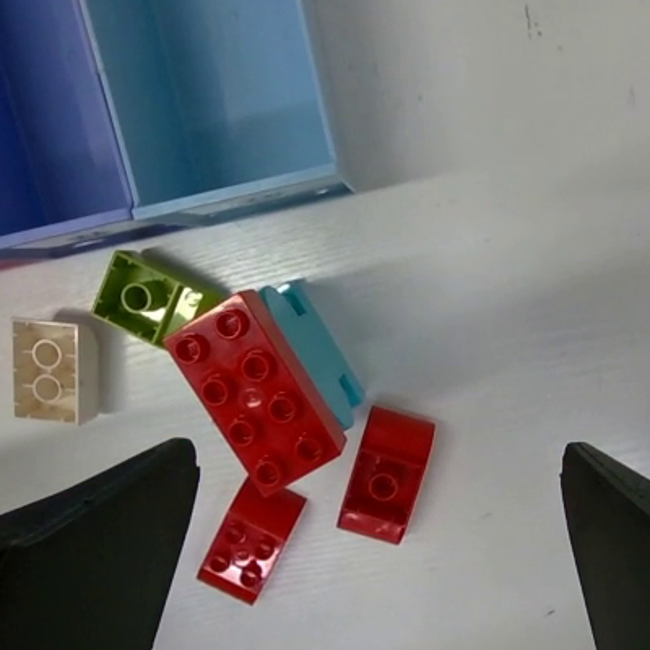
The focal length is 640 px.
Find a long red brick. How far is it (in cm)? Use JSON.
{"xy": [254, 408], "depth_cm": 21.1}
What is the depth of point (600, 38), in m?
0.276
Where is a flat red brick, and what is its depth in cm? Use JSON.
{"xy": [252, 543], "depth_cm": 30.4}
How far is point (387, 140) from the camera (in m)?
0.286
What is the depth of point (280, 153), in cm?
28.5
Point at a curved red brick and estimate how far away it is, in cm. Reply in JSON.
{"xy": [387, 473], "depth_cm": 29.2}
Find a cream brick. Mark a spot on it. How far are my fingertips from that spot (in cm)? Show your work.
Where the fingertips would meet: pixel (375, 456), depth: about 14.9 cm
Cream brick: pixel (54, 371), depth: about 28.8 cm
Forward = object depth - fingertip depth = 28.8 - 14.9 = 13.9 cm
Right of the fingertips: about -15.2 cm
Down from the fingertips: about -2.0 cm
Total distance = sqrt(forward^2 + right^2 + down^2) = sqrt(13.9^2 + (-15.2)^2 + (-2.0)^2) = 20.7 cm
